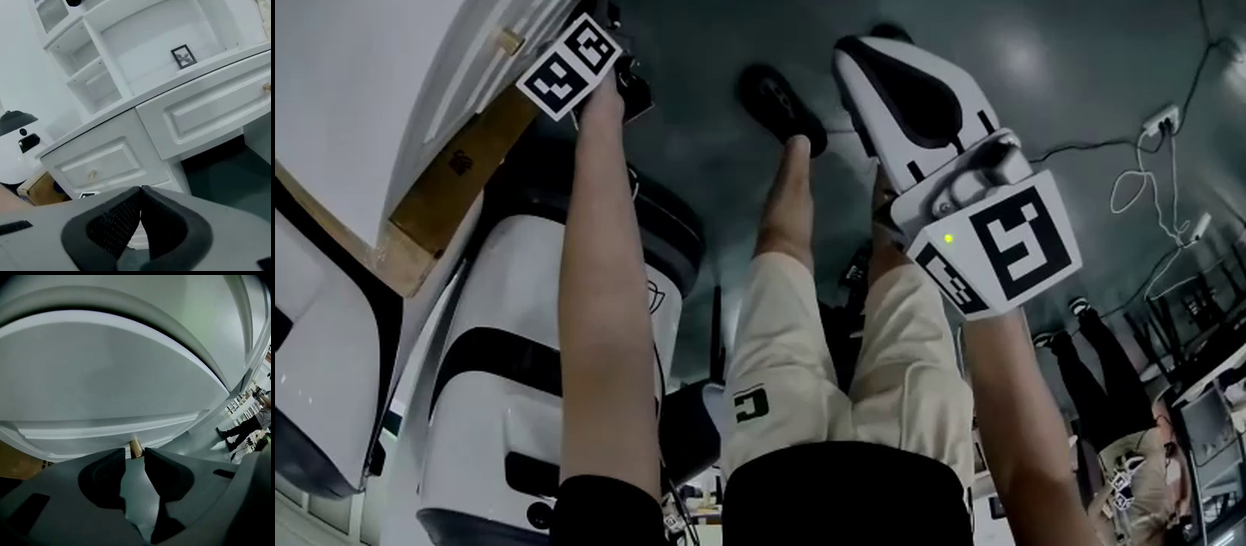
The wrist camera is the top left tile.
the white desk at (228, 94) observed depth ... 8.8 in
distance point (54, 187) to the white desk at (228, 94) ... 28.9 in
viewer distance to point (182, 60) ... 28.2 in
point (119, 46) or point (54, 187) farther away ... Point (119, 46)
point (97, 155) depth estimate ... 13.4 in
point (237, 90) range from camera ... 8.5 in
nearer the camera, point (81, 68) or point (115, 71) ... Point (115, 71)
